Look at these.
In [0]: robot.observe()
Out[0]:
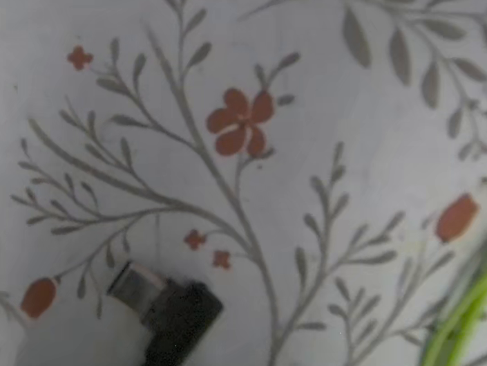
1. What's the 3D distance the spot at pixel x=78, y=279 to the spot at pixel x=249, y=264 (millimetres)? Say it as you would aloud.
Thirty-four millimetres
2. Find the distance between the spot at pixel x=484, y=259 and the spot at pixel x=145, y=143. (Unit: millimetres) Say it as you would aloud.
Seventy-three millimetres
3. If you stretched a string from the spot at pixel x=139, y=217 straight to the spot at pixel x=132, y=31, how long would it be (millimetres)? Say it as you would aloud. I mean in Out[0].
Thirty-three millimetres
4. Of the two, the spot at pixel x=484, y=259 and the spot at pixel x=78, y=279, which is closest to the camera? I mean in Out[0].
The spot at pixel x=78, y=279
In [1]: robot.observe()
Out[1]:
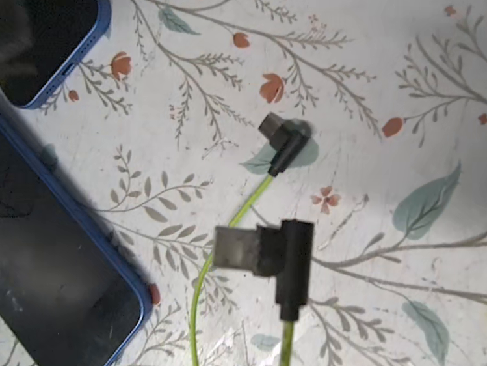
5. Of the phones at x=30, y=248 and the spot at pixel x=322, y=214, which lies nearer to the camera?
The spot at pixel x=322, y=214
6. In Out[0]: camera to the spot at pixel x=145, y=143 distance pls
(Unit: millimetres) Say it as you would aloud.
Eighty-seven millimetres
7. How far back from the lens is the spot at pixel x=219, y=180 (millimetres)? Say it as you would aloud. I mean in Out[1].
One hundred ninety-five millimetres
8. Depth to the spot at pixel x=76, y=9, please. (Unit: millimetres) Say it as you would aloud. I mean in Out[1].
Two hundred fifteen millimetres
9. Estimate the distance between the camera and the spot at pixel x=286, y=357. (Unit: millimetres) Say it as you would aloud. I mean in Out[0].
One hundred six millimetres
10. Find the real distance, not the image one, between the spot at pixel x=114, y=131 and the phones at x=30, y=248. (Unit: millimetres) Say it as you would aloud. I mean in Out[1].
Sixty-nine millimetres
